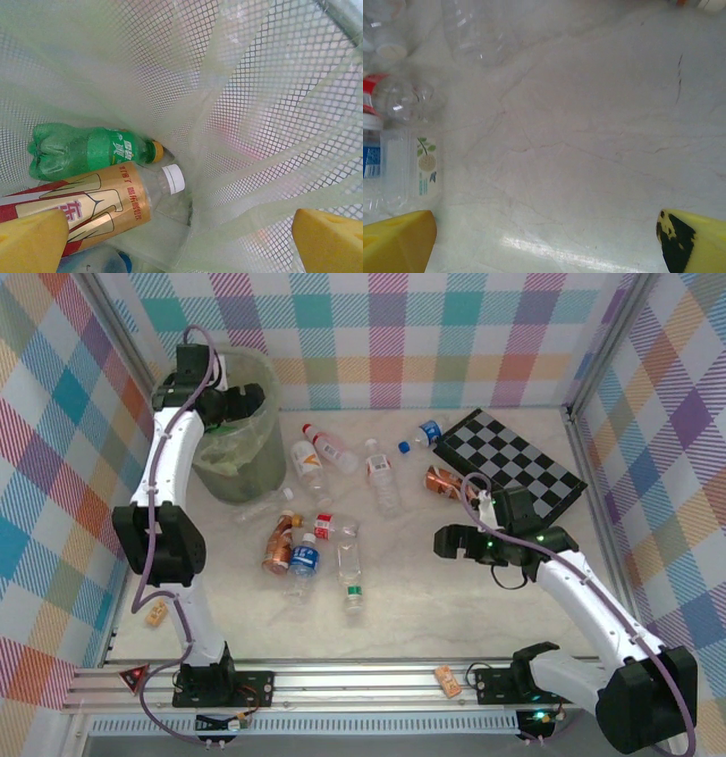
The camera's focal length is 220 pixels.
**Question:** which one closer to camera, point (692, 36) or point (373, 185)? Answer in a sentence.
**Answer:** Of point (692, 36) and point (373, 185), the lower depth value goes to point (692, 36).

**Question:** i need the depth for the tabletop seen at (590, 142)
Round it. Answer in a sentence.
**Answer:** The estimated depth of the tabletop seen at (590, 142) from the camera is 23 centimeters.

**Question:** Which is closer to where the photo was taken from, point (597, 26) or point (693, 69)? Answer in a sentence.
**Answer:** Checking point (597, 26) against point (693, 69), the one with less depth is point (693, 69).

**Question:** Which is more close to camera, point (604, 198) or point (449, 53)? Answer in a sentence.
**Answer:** Weighing point (604, 198) against point (449, 53) for camera distance, the nearer is point (604, 198).

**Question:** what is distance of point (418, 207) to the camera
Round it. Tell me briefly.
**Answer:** The picture puts point (418, 207) at a depth of 27 centimeters.

